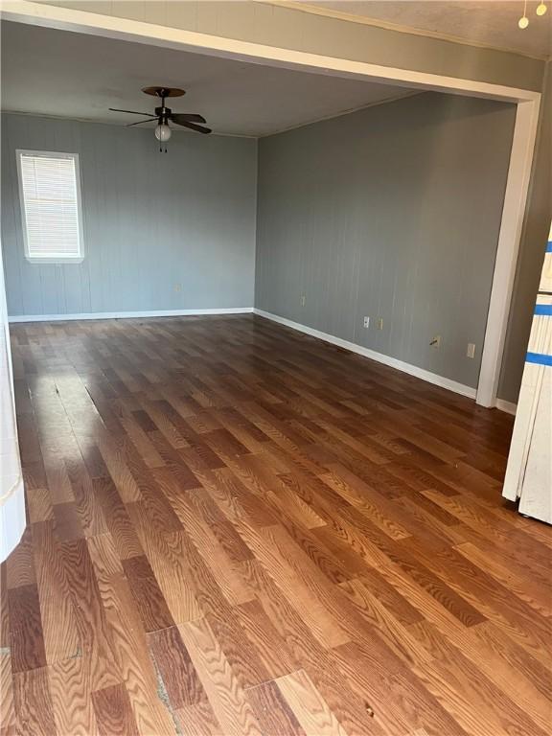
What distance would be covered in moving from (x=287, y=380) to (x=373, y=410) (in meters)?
0.97

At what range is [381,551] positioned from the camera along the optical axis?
87.4 inches

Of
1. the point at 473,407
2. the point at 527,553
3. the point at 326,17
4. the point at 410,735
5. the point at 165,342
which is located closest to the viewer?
the point at 410,735

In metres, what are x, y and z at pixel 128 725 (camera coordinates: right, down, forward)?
(-0.40, 0.98, 1.41)

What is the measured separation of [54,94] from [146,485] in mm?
4467

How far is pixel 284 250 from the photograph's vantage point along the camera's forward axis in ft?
23.1

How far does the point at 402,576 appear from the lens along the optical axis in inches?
81.1

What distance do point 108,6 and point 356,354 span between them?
13.2 feet

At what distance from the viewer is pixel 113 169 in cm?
677

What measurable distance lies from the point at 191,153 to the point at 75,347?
132 inches

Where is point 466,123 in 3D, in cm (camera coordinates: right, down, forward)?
(155, -200, 419)

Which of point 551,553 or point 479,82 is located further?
point 479,82

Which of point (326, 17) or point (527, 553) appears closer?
point (527, 553)

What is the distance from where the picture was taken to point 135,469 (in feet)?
9.48

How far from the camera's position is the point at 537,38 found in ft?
10.2

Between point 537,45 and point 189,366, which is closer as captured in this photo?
point 537,45

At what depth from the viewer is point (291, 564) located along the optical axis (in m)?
2.11

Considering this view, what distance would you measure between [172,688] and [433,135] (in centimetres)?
457

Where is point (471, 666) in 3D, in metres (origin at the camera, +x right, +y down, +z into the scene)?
(0.62, 0.95, 1.64)

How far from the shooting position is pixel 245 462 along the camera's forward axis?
3016 millimetres

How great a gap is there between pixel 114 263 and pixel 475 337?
194 inches

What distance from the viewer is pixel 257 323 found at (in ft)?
23.9

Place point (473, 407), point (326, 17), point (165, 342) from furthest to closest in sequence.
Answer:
point (165, 342), point (473, 407), point (326, 17)
